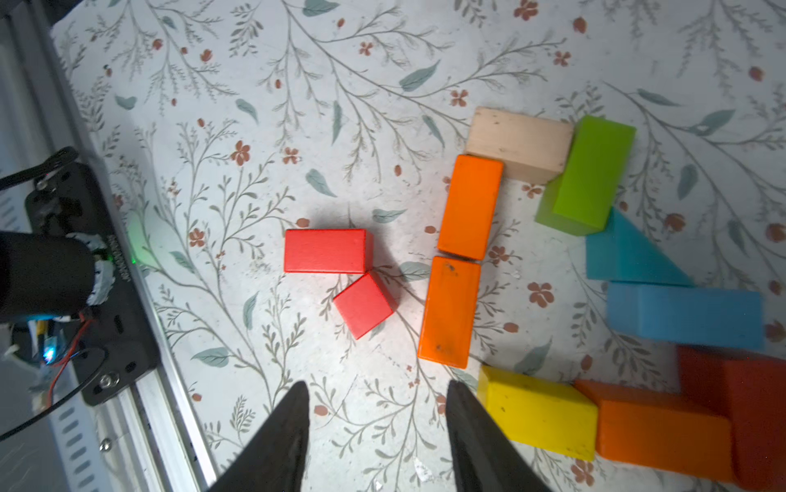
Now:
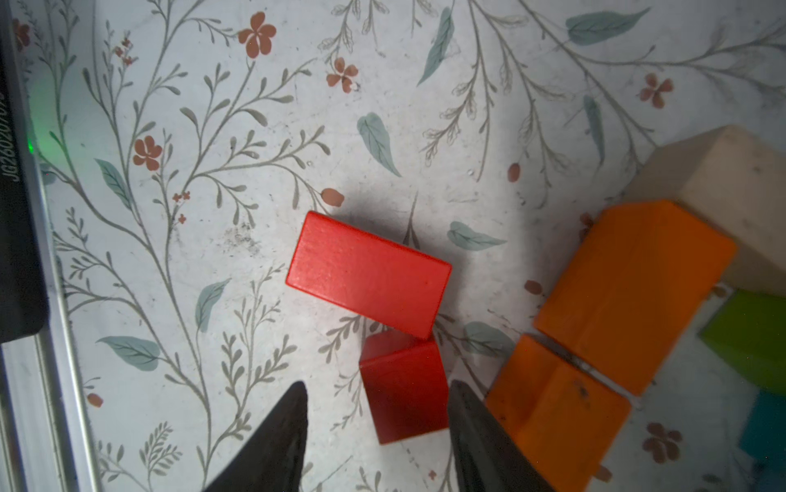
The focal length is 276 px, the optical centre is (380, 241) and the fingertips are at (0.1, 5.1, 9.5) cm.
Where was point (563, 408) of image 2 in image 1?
[443, 281]
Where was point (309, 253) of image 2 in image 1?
[291, 251]
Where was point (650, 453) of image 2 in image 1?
[536, 303]
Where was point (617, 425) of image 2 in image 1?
[477, 279]
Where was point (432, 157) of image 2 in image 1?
[351, 179]
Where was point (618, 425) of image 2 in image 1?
[477, 279]
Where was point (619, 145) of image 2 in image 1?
[449, 133]
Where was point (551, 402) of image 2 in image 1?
[436, 280]
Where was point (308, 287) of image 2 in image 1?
[295, 268]
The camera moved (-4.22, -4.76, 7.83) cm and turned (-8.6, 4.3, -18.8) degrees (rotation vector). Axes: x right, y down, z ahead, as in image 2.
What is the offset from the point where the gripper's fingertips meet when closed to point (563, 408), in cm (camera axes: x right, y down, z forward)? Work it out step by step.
Match in image 1: (443, 281)
Lens distortion: small
With the camera's turn undone = (443, 281) rotated by (8.6, -4.3, 18.8) degrees = (412, 254)
Parallax in y = 254 - 408 = -154 px
Pixels from centre = 254 - 241 = 13 px
Depth = (focal length * move down - pixels from centre * move ahead) / parallax = (276 * (-4.76) - 13 * 7.83) / (-154) = (-1313.76 - 101.79) / (-154) = -1415.55 / (-154) = 9.2 cm
Right of the camera ~ 6.1 cm
Down from the camera ~ 5.2 cm
From the fingertips = (right, down, depth) - fingertips = (6.1, 5.2, 9.2) - (0.1, 5.1, 9.5) = (6.0, 0.1, -0.3) cm
Would the fingertips close on that exact spot? no
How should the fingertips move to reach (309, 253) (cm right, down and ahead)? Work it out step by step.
Match in image 1: (291, 251)
Lens distortion: small
With the camera's turn undone = (291, 251) rotated by (8.6, -4.3, 18.8) degrees = (275, 176)
Parallax in y = 176 - 253 = -77 px
Pixels from centre = 176 - 241 = -65 px
Depth = (focal length * move down - pixels from centre * move ahead) / parallax = (276 * (-4.76) - (-65) * 7.83) / (-77) = (-1313.76 - (-508.95)) / (-77) = -804.81 / (-77) = 10.5 cm
Right of the camera = (x - centre x) * depth / focal length = (309 - 380) * 10.5 / 276 = -2.7 cm
Down from the camera = (y - centre y) * depth / focal length = (253 - 241) * 10.5 / 276 = 0.5 cm
From the fingertips = (right, down, depth) - fingertips = (-2.7, 0.5, 10.5) - (0.1, 5.1, 9.5) = (-2.8, -4.6, 1.0) cm
Would the fingertips close on that exact spot? no
